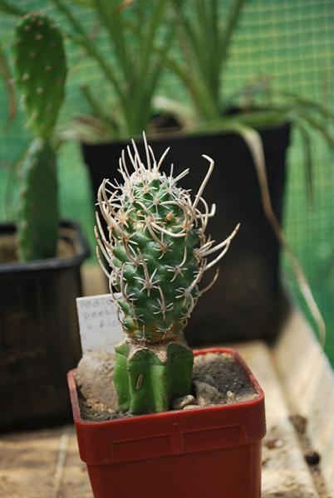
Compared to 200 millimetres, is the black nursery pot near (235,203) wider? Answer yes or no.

no

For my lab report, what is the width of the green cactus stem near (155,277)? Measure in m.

Looks like 0.033 metres.

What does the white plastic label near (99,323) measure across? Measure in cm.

It's about 1.4 centimetres across.

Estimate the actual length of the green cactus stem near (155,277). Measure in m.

It's 0.083 metres long.

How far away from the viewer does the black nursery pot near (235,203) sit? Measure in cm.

The black nursery pot near (235,203) sits about 56.9 centimetres away.

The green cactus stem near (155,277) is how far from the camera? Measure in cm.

Roughly 38.3 centimetres from the viewpoint.

